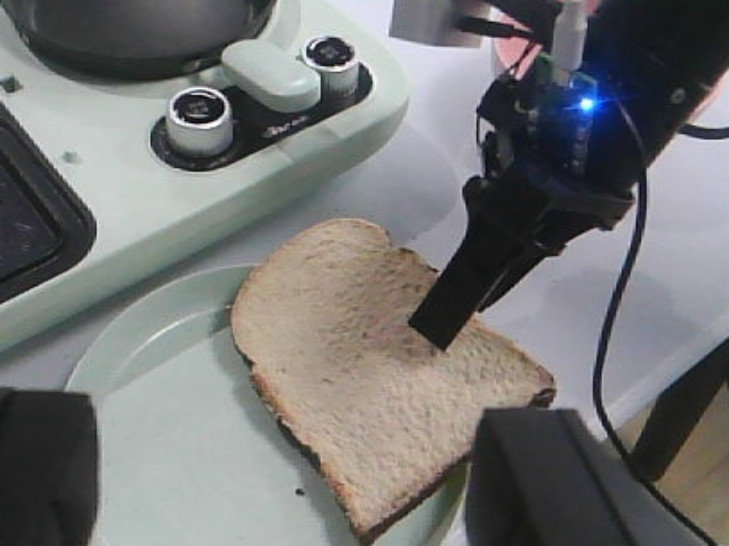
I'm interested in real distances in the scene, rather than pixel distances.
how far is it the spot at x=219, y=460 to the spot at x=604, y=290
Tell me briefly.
Approximately 22.9 cm.

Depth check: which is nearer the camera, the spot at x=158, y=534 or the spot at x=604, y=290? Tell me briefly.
The spot at x=158, y=534 is closest.

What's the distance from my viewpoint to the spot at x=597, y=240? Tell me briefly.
About 51.3 cm.

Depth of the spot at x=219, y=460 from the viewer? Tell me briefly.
Maybe 39.8 cm.

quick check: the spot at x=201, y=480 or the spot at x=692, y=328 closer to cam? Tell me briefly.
The spot at x=201, y=480 is nearer.

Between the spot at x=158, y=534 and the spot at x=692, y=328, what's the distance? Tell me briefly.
Approximately 29.3 cm.

